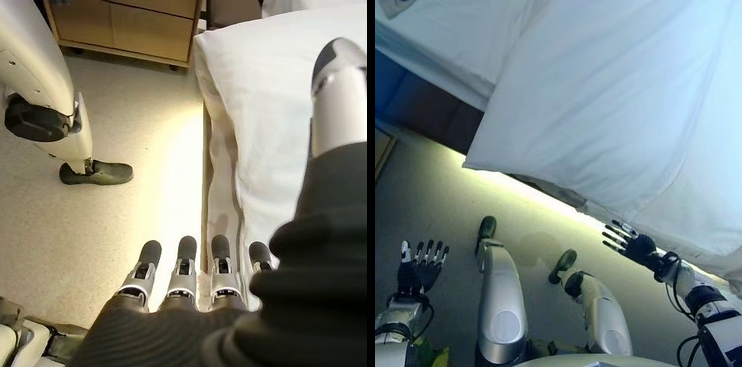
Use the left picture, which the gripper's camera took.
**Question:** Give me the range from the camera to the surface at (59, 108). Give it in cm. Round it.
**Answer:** Its depth is about 42cm.

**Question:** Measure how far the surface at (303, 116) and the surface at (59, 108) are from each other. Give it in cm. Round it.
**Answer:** I'd say 39cm.

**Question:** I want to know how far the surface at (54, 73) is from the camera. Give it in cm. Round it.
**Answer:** The camera is 37cm from the surface at (54, 73).

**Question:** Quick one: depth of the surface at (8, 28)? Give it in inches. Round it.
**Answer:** Roughly 11in from the viewpoint.

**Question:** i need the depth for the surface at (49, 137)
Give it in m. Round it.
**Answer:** I'd say 0.46m.

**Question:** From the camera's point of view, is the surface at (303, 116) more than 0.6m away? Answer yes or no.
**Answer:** No

